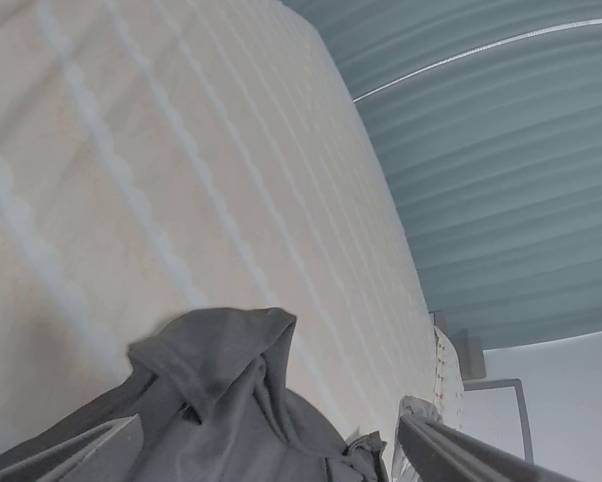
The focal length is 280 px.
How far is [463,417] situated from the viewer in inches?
48.05

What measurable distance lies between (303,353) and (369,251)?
1.227 feet

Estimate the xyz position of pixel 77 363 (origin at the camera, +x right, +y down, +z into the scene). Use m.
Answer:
(-0.119, 0.062, 0.111)

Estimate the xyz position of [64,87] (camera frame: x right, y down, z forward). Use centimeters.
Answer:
(-15.7, -11.4, 14.2)

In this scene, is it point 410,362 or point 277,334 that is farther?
point 410,362

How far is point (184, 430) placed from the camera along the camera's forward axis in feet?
0.482

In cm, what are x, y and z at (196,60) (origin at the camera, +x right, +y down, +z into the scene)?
(-11.1, -20.9, 28.1)

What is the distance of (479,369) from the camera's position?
1458 millimetres

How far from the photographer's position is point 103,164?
0.160 metres

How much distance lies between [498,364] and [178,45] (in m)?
2.066

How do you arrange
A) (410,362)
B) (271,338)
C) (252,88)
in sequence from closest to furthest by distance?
(271,338) < (252,88) < (410,362)

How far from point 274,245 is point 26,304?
23.6 cm

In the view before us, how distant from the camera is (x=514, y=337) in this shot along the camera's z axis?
151.6cm

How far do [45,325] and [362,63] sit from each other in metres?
1.540

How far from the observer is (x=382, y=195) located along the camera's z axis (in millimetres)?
969

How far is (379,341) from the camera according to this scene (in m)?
0.536

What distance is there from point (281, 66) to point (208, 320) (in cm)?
51.2

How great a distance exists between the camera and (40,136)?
0.407ft

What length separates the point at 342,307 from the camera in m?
0.415

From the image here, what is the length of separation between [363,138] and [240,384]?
3.260ft

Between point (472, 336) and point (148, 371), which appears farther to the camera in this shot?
point (472, 336)

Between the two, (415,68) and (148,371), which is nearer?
(148,371)

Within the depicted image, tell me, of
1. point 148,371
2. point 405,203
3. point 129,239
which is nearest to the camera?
point 148,371
